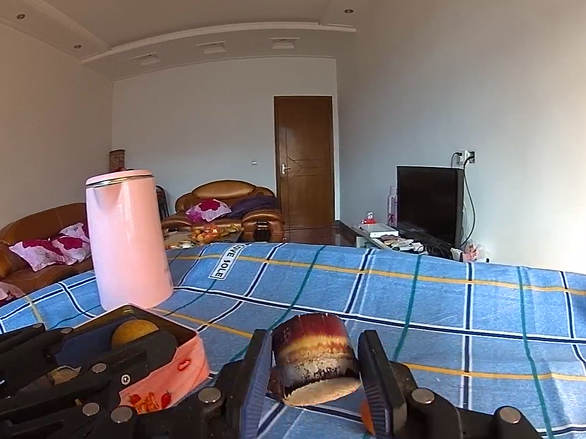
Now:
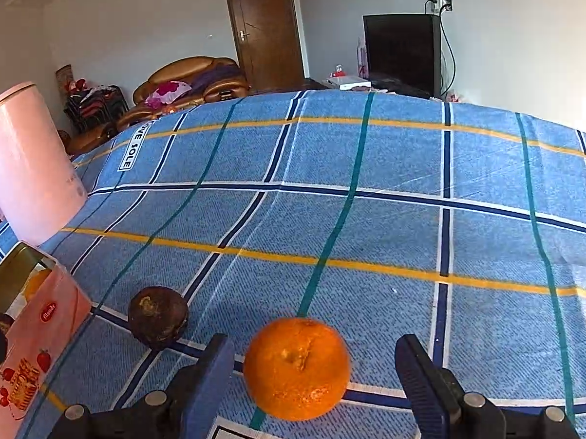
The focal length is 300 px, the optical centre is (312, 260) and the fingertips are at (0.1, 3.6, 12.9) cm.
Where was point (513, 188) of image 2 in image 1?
[511, 320]
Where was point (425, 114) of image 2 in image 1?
[455, 273]
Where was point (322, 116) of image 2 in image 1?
[386, 270]
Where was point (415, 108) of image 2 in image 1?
[448, 268]
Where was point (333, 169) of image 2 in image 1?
[394, 309]
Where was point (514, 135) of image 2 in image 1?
[514, 283]
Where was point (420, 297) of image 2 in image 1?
[452, 383]
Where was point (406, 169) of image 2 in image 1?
[441, 311]
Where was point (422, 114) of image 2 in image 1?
[453, 272]
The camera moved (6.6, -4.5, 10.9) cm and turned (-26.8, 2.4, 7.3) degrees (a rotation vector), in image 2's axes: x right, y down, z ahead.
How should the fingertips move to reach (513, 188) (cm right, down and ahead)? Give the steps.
In image 1: (511, 320)
Lens distortion: too large to triangulate
Estimated depth ≈ 20.8 cm
Right of the camera ≈ 17.0 cm
Down from the camera ≈ -6.1 cm
From the fingertips = (right, down, depth) − fingertips = (17.0, -6.1, 20.8) − (0.1, 3.6, 12.9) = (16.9, -9.7, 7.9) cm
Would the fingertips close on that exact spot? no
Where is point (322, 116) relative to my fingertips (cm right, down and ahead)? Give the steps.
In image 1: (386, 270)
Lens distortion: significant, but it mostly cancels in the depth
Without the rotation = (386, 270) rotated by (26.8, -2.4, -7.3) degrees = (371, 112)
Shift in x = 371 − 322 = 49 px
Pixels from centre = 371 − 312 = 59 px
Depth = (focal length × move right − pixels from centre × move ahead) / shift = (300 × 6.6 − 59 × 10.9) / 49 = (1980 − 643.1) / 49 = 1336.9 / 49 = 27.3 cm
Right of the camera ≈ 0.9 cm
Down from the camera ≈ -14.3 cm
From the fingertips = (right, down, depth) − fingertips = (0.9, -14.3, 27.3) − (0.1, 3.6, 12.9) = (0.8, -17.9, 14.4) cm
Would the fingertips close on that exact spot? no
